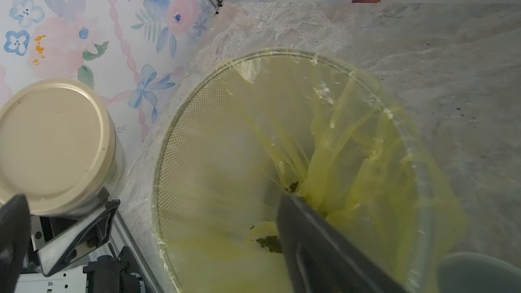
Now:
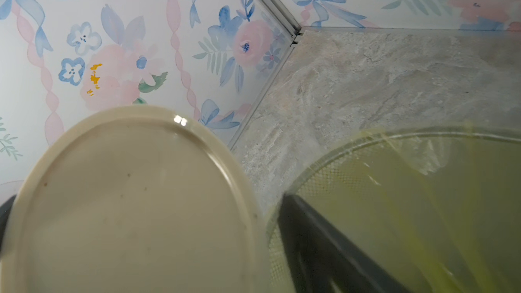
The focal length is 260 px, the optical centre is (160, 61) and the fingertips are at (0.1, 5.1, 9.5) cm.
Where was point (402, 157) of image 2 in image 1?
[240, 73]
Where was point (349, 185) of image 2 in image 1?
[219, 100]
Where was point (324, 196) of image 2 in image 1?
[204, 108]
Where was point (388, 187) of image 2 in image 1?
[236, 95]
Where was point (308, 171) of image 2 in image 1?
[192, 92]
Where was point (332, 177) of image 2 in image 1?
[207, 94]
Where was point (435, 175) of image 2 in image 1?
[255, 81]
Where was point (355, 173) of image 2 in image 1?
[220, 90]
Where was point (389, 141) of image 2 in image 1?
[234, 65]
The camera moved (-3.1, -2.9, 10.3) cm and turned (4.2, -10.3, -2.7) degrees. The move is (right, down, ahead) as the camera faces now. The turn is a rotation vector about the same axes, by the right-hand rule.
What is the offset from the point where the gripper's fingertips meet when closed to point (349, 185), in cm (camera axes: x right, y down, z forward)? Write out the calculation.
Match in image 1: (219, 100)
Lens distortion: small
Corrected for the turn = (219, 100) rotated by (-4.2, 10.3, 2.7) degrees = (270, 127)
Parallax in x = 270 − 349 = -79 px
Pixels from centre = 270 − 160 = 110 px
Depth = (focal length × move right − pixels from centre × move ahead) / parallax = (260 × (-3.1) − 110 × 10.3) / (-79) = (-806 − 1133) / (-79) = -1939 / (-79) = 24.5 cm
Right of the camera ≈ 17.9 cm
Down from the camera ≈ 11.0 cm
Offset = (right, down, depth) − fingertips = (17.9, 11.0, 24.5) − (0.1, 5.1, 9.5) = (17.8, 5.9, 15.0) cm
Between the fingers? no
